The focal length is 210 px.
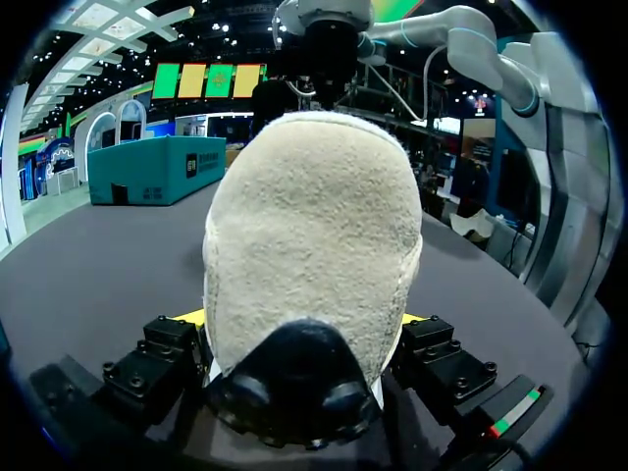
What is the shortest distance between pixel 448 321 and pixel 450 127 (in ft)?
15.023

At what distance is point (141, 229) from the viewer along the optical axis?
0.241m

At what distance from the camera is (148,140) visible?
0.932 ft

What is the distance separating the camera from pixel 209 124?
13.192 ft

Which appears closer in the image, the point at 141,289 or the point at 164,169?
the point at 141,289

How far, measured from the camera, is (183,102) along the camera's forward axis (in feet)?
11.844

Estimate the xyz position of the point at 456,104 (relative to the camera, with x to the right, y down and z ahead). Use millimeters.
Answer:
(2650, -2309, 2395)

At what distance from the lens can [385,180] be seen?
2.20 inches

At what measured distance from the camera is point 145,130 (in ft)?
11.821

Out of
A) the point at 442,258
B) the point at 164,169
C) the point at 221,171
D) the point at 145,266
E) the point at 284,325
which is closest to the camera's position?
the point at 284,325

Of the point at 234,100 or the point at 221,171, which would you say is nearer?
the point at 221,171

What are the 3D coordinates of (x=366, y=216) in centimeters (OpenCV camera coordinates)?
(1.6, -0.5, 5.6)

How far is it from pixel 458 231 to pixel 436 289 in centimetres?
200.9

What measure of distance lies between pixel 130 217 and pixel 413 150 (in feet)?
9.177

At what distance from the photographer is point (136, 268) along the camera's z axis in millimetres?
159

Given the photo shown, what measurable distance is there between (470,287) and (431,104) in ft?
9.038

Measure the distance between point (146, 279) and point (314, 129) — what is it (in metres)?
0.194

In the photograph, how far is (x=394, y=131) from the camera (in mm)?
2119

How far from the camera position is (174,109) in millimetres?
3607

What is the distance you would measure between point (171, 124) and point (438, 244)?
5.658 meters

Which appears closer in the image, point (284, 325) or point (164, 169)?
point (284, 325)

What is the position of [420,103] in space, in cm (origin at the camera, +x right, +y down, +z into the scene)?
(138.8, -160.9, 188.5)

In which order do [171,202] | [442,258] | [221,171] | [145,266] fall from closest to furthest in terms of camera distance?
[145,266], [442,258], [171,202], [221,171]
